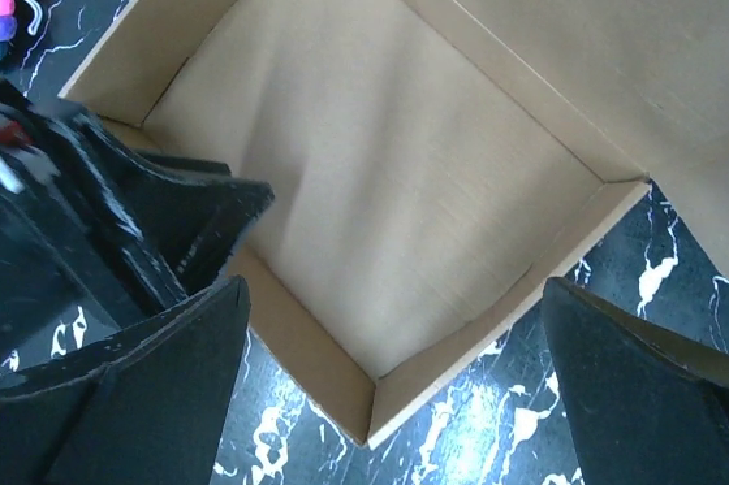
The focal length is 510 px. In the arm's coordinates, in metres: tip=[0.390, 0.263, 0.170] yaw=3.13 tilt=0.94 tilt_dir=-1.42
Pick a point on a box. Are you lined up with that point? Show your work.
Box: pixel (456, 86)
Spot straight below the gripper: (454, 268)
Error right in the picture: about 0.003 m
Error up in the picture: about 0.107 m
Picture right, in the arm's axes = (cos(yaw), sin(yaw)) = (cos(3.13), sin(3.13)) = (-1.000, 0.012)
Picture up, in the arm's axes = (-sin(yaw), cos(yaw)) = (-0.012, -1.000)
Move = error right * picture right + error up * picture up = 0.003 * (-1.000, 0.012) + 0.107 * (-0.012, -1.000) = (-0.004, -0.107) m
Target = tip + move = (0.390, 0.263) + (-0.004, -0.107) = (0.386, 0.156) m
Length of the move = sqrt((-0.004)^2 + (-0.107)^2) = 0.107 m
Lined up (within 0.02 m)? 0.107 >= 0.02, so no
